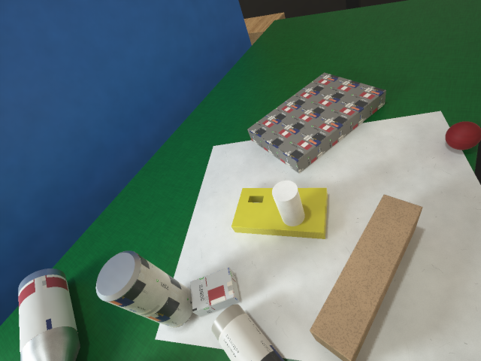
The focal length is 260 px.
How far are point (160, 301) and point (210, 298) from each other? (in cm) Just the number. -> 7
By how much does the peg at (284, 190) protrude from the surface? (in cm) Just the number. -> 6
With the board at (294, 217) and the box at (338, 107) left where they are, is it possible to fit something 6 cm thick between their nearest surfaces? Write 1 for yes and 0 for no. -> 0
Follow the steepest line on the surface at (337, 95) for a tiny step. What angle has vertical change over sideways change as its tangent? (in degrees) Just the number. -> 0
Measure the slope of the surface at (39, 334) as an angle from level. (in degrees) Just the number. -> 21
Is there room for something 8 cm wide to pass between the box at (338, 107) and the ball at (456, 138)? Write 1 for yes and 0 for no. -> 1
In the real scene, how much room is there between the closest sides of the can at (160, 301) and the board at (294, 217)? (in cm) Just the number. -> 11
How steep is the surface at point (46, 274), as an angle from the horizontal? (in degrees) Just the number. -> 49
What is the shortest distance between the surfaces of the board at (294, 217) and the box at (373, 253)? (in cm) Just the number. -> 5
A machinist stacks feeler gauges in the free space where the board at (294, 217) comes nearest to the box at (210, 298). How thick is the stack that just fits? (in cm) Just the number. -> 6
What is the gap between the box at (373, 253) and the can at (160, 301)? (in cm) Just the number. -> 16
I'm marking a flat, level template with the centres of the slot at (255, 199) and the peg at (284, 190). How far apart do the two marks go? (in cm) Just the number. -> 7
